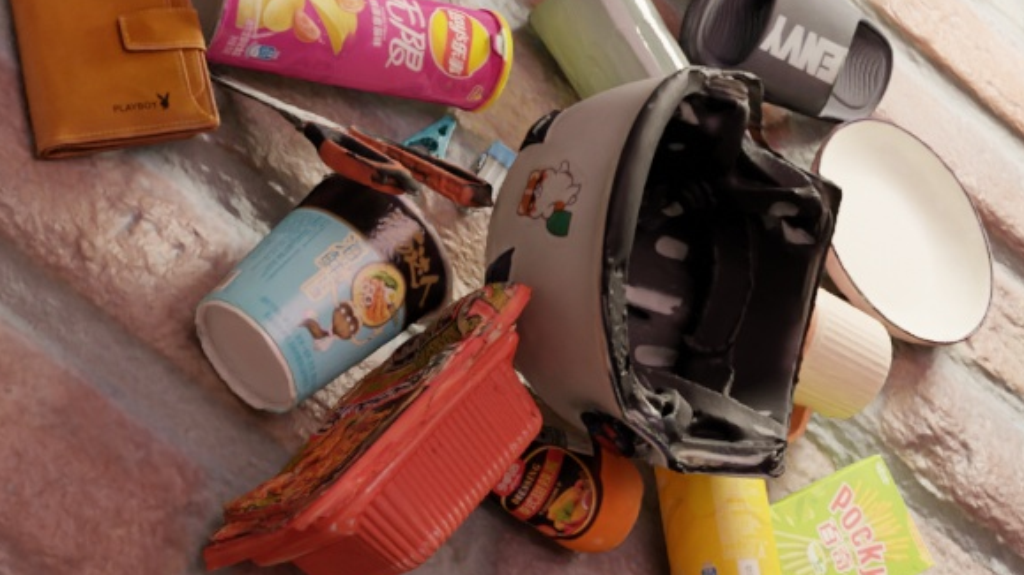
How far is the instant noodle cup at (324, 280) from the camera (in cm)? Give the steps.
Opposite edges: (207, 359), (421, 213)
Real size ~ 14.8 cm
Size in the image = sqrt((421 - 207)**2 + (359 - 213)**2) = 259 px
Focal length ~ 1620 px
Distance = focal length * real size / size in the image = 1620 * 14.8 / 259 = 92.6 cm
